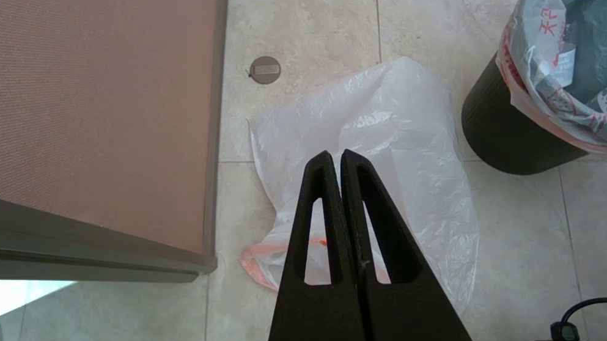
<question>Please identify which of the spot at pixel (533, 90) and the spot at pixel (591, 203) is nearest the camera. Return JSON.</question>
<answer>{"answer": "spot at pixel (533, 90)"}</answer>
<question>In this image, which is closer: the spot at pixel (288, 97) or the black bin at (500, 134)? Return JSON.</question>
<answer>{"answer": "black bin at (500, 134)"}</answer>
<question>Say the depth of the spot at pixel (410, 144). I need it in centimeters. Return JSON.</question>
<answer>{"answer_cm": 57.1}</answer>
